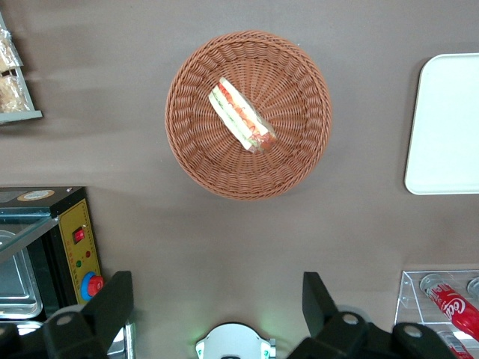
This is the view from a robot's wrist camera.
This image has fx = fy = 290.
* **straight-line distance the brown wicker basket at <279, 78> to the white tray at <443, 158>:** 37 centimetres
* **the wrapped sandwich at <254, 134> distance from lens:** 45 centimetres
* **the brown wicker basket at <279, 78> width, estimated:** 29 centimetres
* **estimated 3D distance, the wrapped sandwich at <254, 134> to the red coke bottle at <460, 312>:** 53 centimetres
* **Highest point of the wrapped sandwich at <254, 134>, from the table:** 13 centimetres
